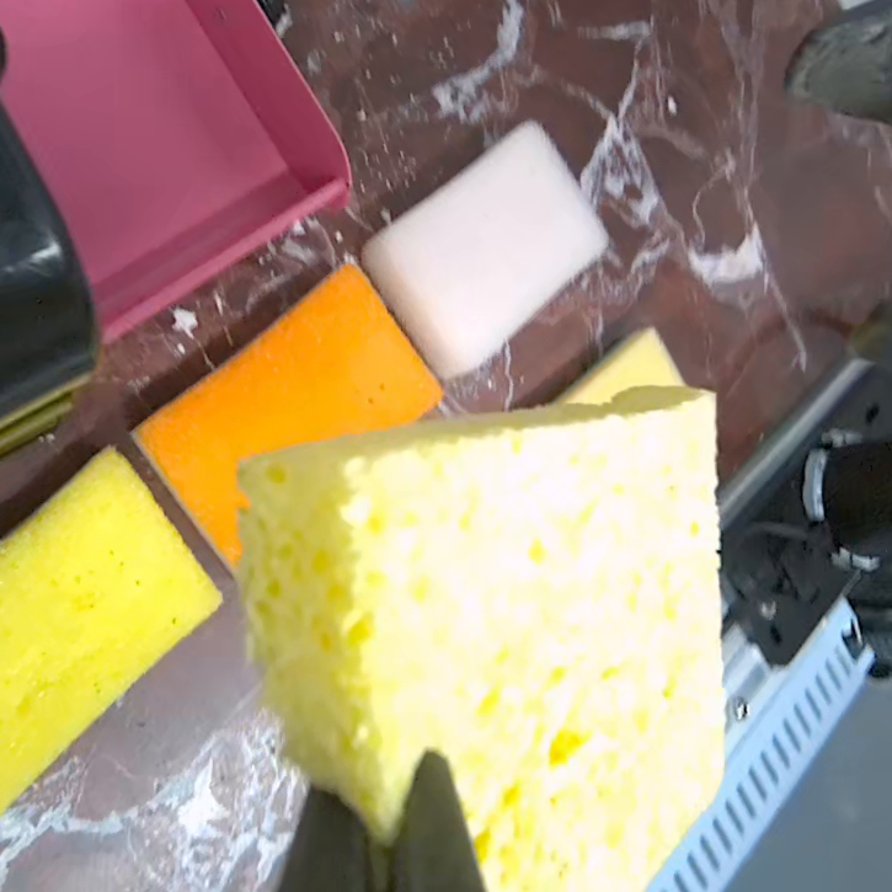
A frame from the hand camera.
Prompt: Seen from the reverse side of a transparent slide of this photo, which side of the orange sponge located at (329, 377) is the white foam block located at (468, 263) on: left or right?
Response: left

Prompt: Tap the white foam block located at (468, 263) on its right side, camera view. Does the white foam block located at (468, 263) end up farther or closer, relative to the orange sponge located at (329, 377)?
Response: closer

